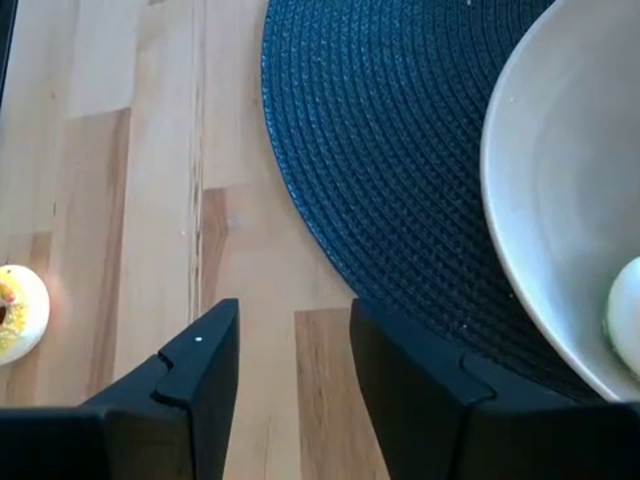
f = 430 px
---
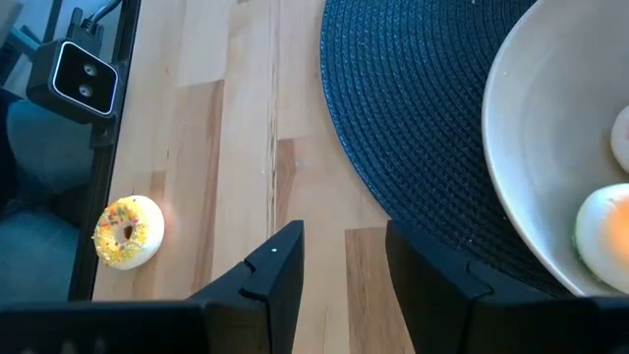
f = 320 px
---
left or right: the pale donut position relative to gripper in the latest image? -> left
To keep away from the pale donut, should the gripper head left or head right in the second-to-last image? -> right
